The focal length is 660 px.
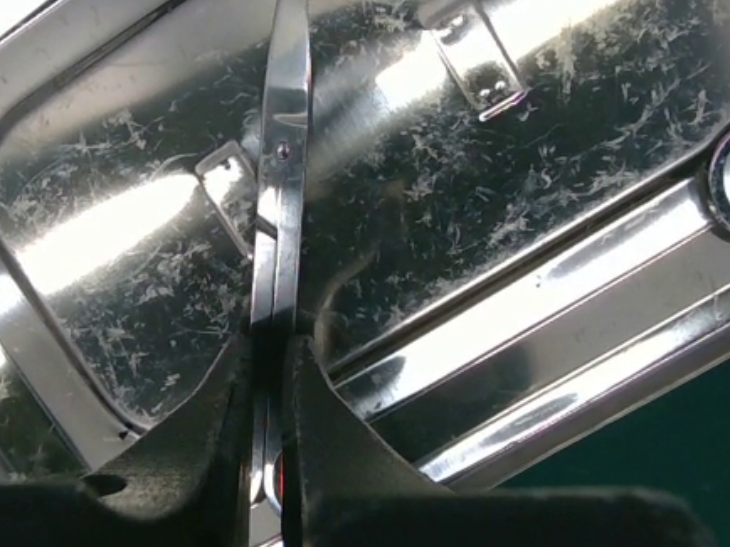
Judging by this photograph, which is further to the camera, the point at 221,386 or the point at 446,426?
the point at 446,426

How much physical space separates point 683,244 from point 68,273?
0.138 m

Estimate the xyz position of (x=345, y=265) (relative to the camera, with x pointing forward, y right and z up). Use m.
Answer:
(0.147, -0.005, 0.002)

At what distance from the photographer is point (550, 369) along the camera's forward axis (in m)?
0.153

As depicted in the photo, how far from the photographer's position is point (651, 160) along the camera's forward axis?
14.5cm

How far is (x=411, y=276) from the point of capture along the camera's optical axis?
0.148 metres

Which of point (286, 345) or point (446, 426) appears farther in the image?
point (446, 426)

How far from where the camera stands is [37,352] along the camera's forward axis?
14.9 centimetres

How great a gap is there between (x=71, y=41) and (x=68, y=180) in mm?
31

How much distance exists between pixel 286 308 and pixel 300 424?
5.4 centimetres

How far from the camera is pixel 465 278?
14.9cm

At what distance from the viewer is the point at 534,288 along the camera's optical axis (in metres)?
0.150

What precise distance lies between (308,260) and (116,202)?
4.5cm

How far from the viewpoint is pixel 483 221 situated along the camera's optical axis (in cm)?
14.6

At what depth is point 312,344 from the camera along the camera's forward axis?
0.436ft

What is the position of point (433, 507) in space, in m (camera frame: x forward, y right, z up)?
(0.034, 0.003, -0.012)

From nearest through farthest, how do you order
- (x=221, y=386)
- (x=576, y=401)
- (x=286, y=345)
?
(x=221, y=386) → (x=286, y=345) → (x=576, y=401)

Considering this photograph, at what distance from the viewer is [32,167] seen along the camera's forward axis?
0.142 meters

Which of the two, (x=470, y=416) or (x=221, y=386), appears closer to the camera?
(x=221, y=386)

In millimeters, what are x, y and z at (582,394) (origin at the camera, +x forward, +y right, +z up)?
(154, 49, -27)

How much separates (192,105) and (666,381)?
123 millimetres

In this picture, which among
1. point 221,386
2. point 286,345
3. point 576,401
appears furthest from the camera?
point 576,401

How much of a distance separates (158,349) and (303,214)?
0.046 metres
